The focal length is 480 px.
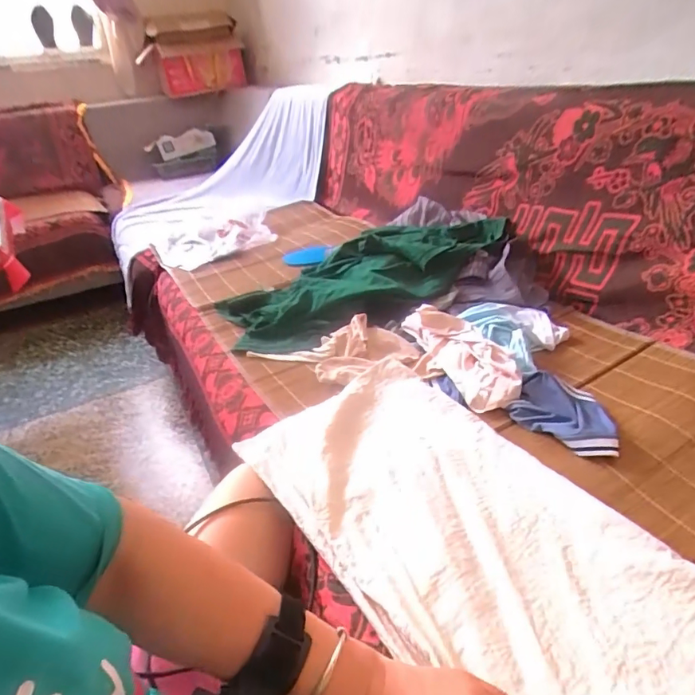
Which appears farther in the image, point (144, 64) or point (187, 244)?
point (144, 64)

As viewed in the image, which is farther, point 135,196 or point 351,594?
point 135,196

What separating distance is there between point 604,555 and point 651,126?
0.62m

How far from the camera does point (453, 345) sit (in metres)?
0.80

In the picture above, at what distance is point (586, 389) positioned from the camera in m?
0.71

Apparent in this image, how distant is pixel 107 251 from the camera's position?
6.424 ft

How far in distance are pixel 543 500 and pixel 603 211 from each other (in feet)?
1.74

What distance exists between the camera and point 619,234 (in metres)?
0.81

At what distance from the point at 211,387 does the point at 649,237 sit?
0.78m

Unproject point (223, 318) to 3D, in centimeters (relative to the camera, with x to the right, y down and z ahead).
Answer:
(-25.8, -6.0, 99.6)

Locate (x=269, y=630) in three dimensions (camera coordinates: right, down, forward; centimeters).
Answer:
(-5.4, 19.7, 33.3)

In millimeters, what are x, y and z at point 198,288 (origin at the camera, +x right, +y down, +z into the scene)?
(-370, -147, 1185)

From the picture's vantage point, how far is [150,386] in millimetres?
1575

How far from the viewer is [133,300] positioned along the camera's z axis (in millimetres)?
1476

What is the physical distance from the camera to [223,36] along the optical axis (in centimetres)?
204.4

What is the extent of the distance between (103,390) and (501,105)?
4.675ft

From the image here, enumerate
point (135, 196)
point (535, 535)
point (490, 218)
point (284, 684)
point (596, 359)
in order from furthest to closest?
1. point (135, 196)
2. point (490, 218)
3. point (596, 359)
4. point (535, 535)
5. point (284, 684)

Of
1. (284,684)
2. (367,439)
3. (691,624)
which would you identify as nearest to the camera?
(284,684)

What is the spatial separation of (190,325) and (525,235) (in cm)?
73.4

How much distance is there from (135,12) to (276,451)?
8.184 feet

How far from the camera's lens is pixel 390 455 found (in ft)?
2.06

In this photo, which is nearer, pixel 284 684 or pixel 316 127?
pixel 284 684

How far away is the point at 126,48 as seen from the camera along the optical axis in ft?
7.73
